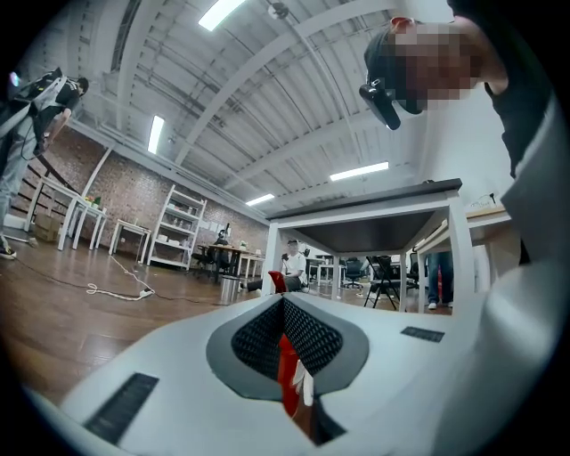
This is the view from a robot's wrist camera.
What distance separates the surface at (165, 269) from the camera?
about 89.4 inches
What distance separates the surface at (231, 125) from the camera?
about 86.7 inches
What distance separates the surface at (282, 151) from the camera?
about 102.6 inches
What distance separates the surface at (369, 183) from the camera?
about 127.0 inches
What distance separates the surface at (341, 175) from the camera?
about 99.9 inches
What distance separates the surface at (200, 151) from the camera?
about 108.4 inches
